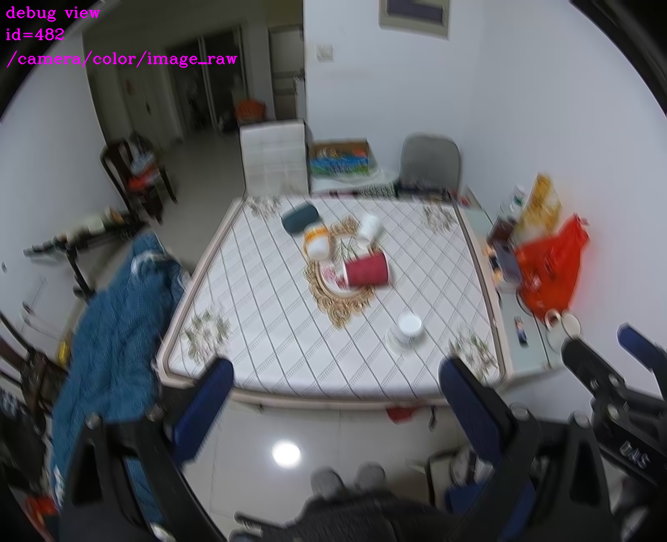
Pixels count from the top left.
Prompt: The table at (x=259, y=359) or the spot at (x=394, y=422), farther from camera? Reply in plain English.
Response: Between the table at (x=259, y=359) and the spot at (x=394, y=422), the more distant from the lens is the spot at (x=394, y=422).

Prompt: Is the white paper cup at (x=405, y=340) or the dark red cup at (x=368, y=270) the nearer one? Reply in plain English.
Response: Of the white paper cup at (x=405, y=340) and the dark red cup at (x=368, y=270), the shallower in depth is the white paper cup.

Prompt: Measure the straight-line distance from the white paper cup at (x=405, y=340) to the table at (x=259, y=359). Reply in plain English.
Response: The direct distance between the white paper cup at (x=405, y=340) and the table at (x=259, y=359) works out to 32.8 centimetres.

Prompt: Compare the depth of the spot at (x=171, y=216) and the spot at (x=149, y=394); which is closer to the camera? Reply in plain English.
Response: Looking at the spot at (x=171, y=216) and the spot at (x=149, y=394), the camera sits closer to the spot at (x=149, y=394).

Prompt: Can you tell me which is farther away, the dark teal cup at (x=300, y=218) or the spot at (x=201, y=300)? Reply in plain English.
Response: Ranking the dark teal cup at (x=300, y=218) and the spot at (x=201, y=300) by depth, the farther comes out as the dark teal cup at (x=300, y=218).

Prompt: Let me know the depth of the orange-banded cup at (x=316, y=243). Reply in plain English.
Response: The depth of the orange-banded cup at (x=316, y=243) is 69.5 centimetres.

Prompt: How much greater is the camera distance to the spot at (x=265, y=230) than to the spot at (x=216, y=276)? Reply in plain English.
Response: Depth-wise, the spot at (x=265, y=230) exceeds the spot at (x=216, y=276) by 12.1 centimetres.

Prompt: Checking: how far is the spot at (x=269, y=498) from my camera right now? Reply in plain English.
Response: The spot at (x=269, y=498) lies at roughly 83.6 centimetres from the camera.

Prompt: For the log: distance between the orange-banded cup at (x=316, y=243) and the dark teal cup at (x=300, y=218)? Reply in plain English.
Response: The 3D distance between the orange-banded cup at (x=316, y=243) and the dark teal cup at (x=300, y=218) comes to 13.8 centimetres.

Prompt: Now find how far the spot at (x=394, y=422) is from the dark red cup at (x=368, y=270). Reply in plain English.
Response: A string stretched from the dark red cup at (x=368, y=270) to the spot at (x=394, y=422) would measure 87.1 centimetres.

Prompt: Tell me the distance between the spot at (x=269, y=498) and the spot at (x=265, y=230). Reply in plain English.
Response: distance from the spot at (x=269, y=498) to the spot at (x=265, y=230) is roughly 116.4 centimetres

